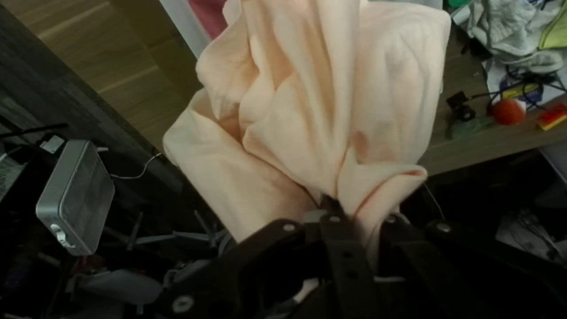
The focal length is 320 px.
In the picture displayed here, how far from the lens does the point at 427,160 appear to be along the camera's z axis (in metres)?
1.13

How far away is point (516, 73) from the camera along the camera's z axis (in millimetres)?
859

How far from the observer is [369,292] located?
8.0cm

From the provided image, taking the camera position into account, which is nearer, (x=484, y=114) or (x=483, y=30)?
(x=483, y=30)

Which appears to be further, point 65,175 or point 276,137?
point 65,175

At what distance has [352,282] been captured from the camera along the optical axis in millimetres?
85

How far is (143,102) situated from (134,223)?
210.8cm

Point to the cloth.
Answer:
(283, 114)

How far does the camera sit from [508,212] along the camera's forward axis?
2.40 metres

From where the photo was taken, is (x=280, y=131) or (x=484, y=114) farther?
(x=484, y=114)

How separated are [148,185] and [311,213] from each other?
2.44 m

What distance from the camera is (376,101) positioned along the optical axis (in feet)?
0.45

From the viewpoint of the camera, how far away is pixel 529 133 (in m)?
1.02

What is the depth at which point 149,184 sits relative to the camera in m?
2.33

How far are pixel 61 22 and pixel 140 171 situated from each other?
1.65 m

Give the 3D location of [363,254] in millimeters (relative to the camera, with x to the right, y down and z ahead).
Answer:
(24, 28, 98)

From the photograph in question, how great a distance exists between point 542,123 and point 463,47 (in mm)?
415

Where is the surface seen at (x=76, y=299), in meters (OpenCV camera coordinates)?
(-1.425, 0.947, 2.222)
